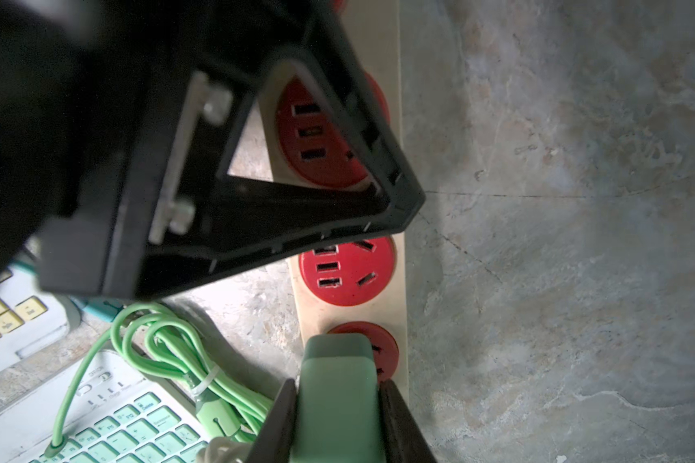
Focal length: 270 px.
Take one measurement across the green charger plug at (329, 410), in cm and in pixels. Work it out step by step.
True span ≈ 2.4 cm
Opposite edges: (296, 410), (379, 410)
Apparent span = 379 - 296 = 83 px
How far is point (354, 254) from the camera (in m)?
0.099
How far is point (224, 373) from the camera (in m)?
0.154
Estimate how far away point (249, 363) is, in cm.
15.8
